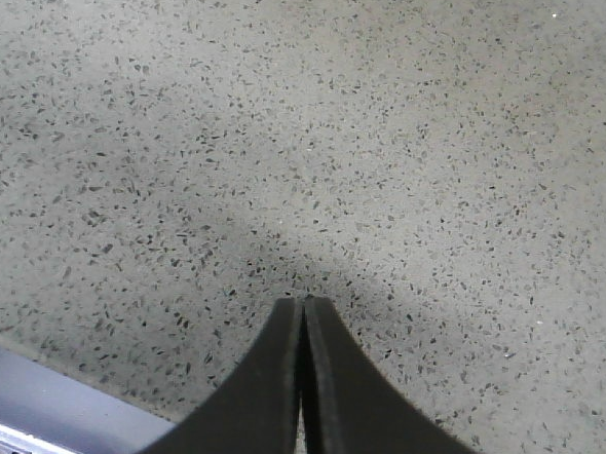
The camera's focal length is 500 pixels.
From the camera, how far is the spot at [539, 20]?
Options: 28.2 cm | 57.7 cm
28.2 cm
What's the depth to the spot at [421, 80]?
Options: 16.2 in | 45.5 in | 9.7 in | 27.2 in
9.7 in
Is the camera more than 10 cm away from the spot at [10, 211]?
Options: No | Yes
Yes
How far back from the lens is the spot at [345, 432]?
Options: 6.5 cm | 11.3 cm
6.5 cm
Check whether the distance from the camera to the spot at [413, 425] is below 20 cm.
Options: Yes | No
Yes
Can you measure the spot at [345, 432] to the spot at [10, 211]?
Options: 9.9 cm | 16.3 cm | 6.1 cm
16.3 cm
